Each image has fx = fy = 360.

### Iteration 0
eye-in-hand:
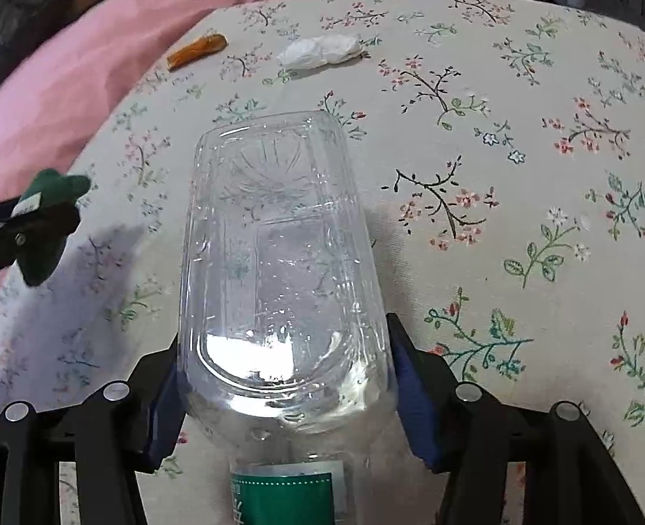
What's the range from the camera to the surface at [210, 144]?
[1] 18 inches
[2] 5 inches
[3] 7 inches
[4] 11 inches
2
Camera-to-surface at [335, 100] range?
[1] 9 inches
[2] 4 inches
1

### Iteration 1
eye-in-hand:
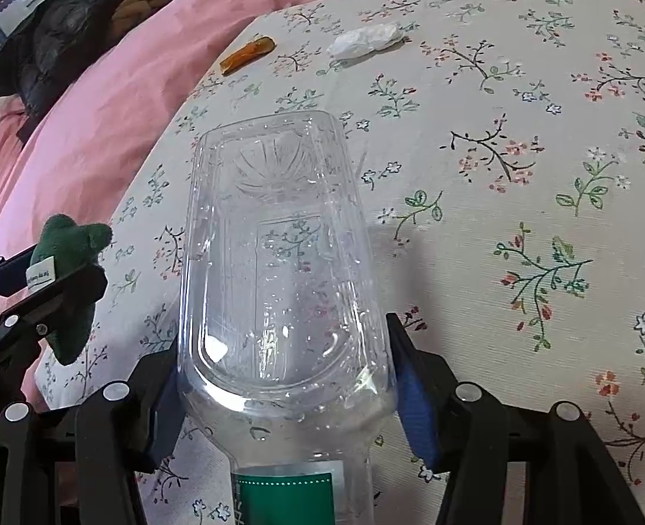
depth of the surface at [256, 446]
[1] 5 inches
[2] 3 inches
2

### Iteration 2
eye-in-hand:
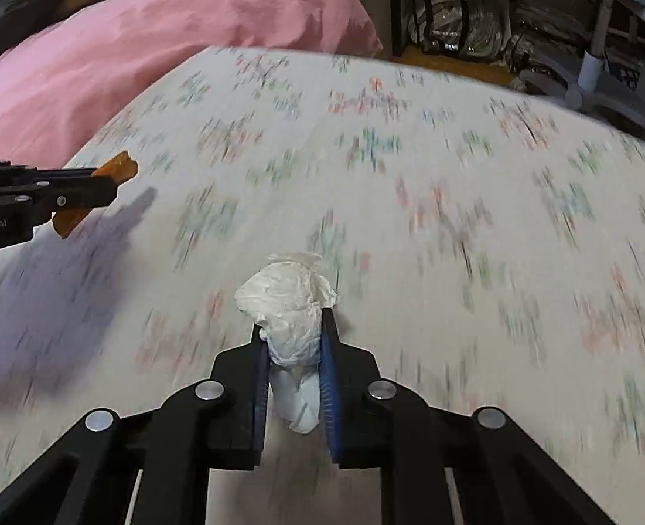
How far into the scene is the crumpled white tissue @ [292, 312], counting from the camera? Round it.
5 inches
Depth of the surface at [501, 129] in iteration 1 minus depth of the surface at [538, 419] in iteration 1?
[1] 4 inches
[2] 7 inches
1
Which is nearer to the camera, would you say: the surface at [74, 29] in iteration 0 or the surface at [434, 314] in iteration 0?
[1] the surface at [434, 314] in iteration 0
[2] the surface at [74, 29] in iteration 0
1
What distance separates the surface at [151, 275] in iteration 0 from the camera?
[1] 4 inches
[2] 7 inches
2
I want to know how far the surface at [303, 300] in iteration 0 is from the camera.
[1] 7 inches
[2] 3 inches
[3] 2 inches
2
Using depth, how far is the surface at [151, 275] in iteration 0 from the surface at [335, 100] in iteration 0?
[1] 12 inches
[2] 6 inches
2
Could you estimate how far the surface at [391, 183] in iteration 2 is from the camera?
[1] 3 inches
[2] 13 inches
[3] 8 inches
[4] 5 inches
3
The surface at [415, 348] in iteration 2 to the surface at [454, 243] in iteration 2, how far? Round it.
2 inches
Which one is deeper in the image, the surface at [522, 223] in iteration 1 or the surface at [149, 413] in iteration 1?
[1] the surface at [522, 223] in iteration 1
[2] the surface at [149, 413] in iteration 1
1
